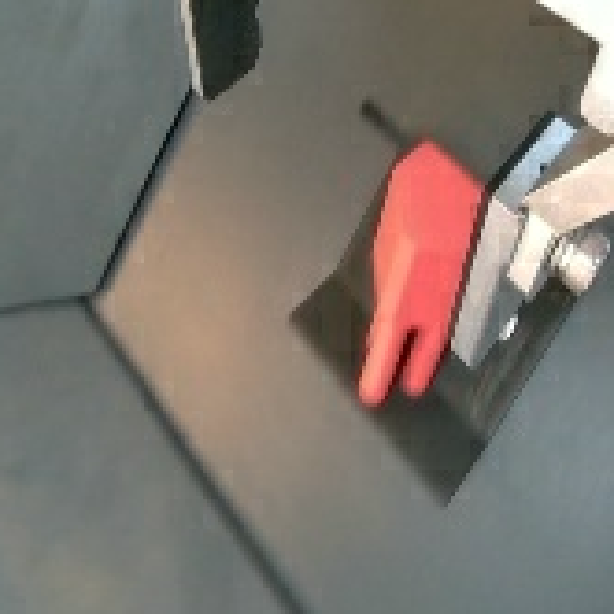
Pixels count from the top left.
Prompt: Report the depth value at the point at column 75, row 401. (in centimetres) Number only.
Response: 42.6

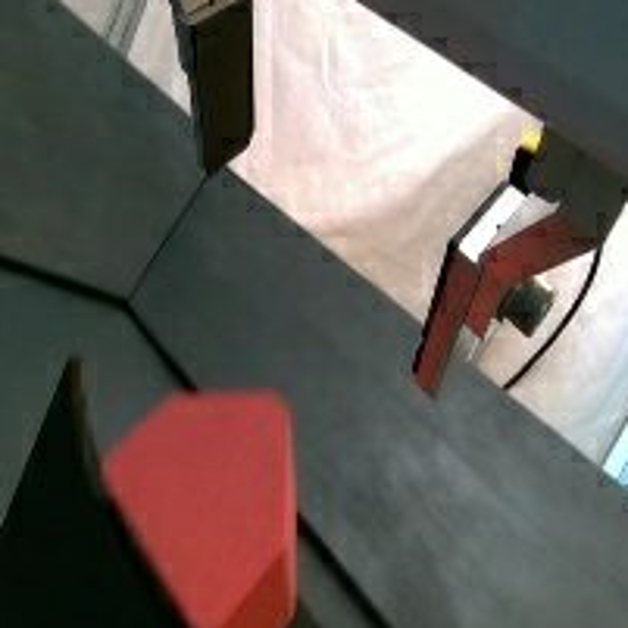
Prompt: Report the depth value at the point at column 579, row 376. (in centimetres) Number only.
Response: 49.9

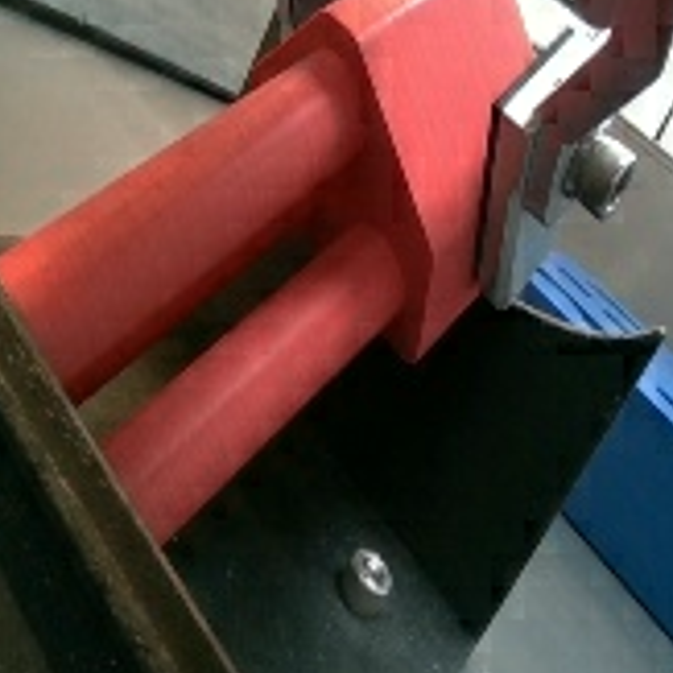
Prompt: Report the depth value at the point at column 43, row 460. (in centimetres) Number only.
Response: 7.3

